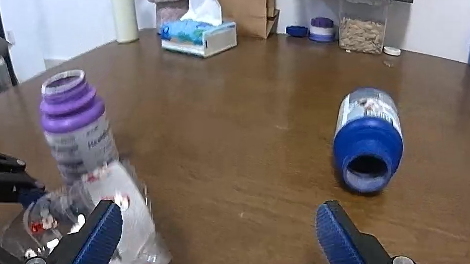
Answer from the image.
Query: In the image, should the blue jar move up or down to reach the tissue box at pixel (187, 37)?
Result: up
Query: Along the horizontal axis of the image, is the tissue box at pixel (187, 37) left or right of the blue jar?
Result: left
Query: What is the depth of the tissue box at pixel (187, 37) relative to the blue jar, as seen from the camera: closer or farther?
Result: farther
